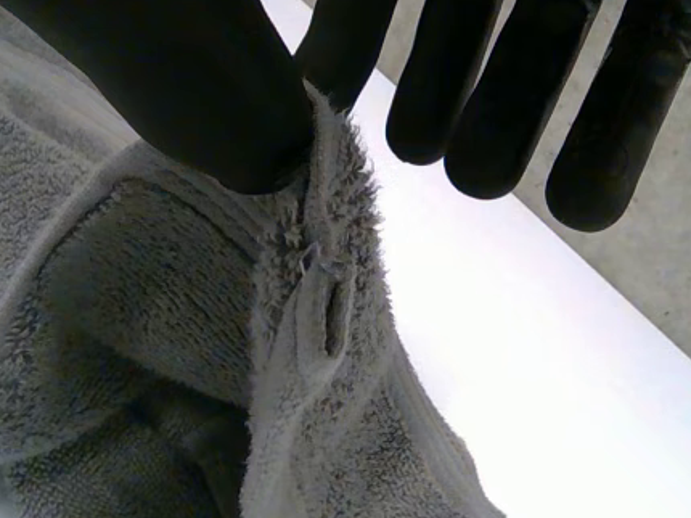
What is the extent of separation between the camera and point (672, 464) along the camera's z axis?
475mm

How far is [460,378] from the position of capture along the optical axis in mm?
411

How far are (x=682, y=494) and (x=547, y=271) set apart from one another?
0.224 meters

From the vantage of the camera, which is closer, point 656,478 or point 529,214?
point 656,478

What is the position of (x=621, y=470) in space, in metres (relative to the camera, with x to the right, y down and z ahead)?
(0.190, 0.146, 0.433)

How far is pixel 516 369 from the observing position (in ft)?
1.488

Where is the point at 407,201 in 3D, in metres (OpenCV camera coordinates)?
(0.054, -0.049, 0.542)

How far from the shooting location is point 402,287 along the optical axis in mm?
448

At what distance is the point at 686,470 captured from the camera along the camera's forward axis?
0.479 meters

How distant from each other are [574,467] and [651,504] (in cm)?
6.8

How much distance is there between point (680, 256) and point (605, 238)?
76 millimetres

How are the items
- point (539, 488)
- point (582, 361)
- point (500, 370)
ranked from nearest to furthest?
1. point (539, 488)
2. point (500, 370)
3. point (582, 361)

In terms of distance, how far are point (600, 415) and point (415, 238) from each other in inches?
7.57

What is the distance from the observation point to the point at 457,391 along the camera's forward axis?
40.0 cm

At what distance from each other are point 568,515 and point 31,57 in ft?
1.403

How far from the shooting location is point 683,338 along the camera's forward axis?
64.2 centimetres

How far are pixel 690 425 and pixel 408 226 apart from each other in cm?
30.1

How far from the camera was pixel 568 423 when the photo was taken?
0.438 m

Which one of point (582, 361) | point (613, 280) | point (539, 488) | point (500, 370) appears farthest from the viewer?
point (613, 280)

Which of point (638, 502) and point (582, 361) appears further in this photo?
point (582, 361)

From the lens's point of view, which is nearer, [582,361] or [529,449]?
[529,449]

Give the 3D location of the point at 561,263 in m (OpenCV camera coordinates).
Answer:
(0.220, 0.004, 0.632)

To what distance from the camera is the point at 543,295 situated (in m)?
0.559
